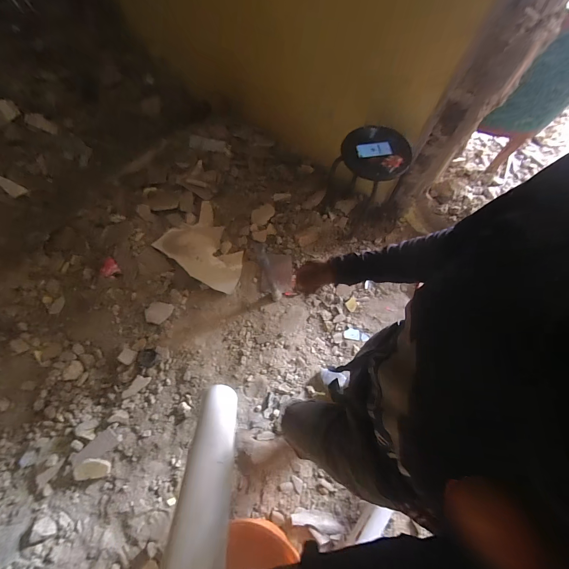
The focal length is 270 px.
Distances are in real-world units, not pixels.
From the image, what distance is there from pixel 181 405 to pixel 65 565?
2.423ft

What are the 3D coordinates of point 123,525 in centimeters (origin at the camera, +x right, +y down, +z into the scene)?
(-69.7, 104.5, 118.2)

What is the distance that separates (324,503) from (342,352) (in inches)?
26.20

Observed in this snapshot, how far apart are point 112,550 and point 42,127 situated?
2561mm

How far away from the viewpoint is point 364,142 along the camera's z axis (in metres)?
1.191

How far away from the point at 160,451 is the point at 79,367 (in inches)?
23.81

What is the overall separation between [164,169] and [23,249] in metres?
1.148

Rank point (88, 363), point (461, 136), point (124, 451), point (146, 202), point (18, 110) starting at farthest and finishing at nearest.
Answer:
point (18, 110) > point (146, 202) > point (88, 363) > point (124, 451) > point (461, 136)

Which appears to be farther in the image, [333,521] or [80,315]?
[80,315]

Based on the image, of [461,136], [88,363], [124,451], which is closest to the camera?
[461,136]

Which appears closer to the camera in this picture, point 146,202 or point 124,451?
point 124,451

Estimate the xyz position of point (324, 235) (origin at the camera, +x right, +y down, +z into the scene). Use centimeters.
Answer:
(24.1, -29.7, 165.0)

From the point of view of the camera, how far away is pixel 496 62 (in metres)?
0.867

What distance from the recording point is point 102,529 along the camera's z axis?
1177mm

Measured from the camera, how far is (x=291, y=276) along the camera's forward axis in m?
1.574

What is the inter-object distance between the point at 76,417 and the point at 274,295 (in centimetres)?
113.1

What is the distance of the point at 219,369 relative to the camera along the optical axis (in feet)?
4.543

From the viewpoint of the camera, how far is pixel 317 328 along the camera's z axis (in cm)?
149.1

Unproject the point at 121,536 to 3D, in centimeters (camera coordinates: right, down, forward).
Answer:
(-70.3, 108.5, 117.2)

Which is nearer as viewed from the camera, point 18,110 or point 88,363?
point 88,363

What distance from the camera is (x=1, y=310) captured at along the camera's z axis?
152.0 cm

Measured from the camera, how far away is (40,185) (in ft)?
6.057

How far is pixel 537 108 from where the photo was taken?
1220 mm
